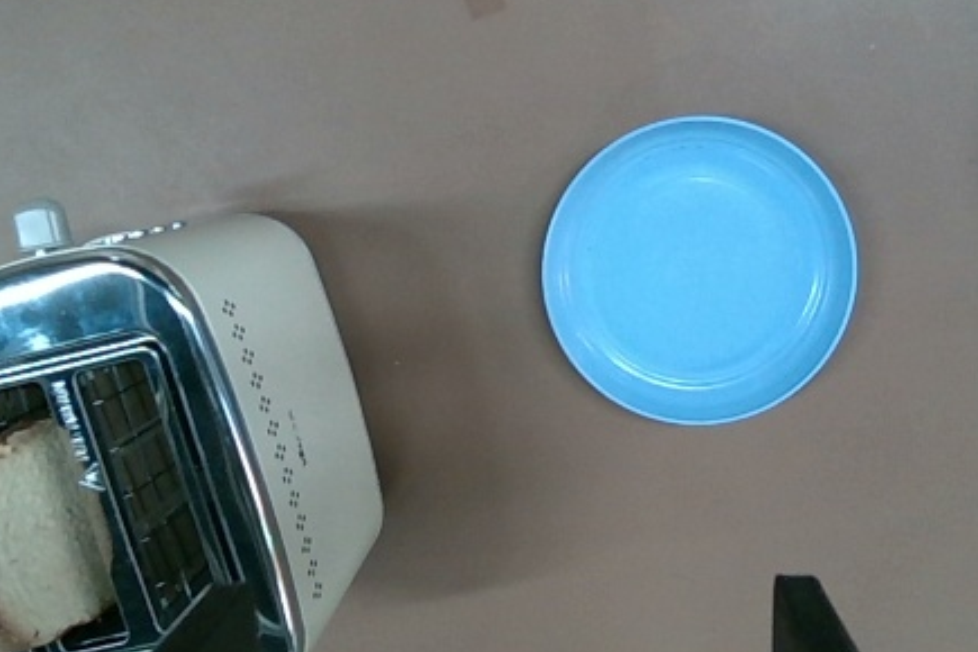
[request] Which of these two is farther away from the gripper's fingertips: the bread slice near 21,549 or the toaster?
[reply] The bread slice.
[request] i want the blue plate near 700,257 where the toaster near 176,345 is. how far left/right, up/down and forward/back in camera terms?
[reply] 26.7 cm left / 4.2 cm down / 15.8 cm back.
